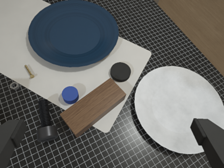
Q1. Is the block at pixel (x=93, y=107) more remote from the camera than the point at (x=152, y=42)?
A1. Nope

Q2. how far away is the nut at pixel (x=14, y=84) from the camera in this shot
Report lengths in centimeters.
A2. 40 centimeters

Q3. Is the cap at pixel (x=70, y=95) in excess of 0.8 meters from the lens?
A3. Nope

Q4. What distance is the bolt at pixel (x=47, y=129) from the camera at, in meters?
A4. 0.33 meters

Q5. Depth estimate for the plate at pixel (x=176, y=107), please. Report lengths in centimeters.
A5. 41 centimeters

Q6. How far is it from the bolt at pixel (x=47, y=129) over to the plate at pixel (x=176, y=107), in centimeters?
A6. 28 centimeters

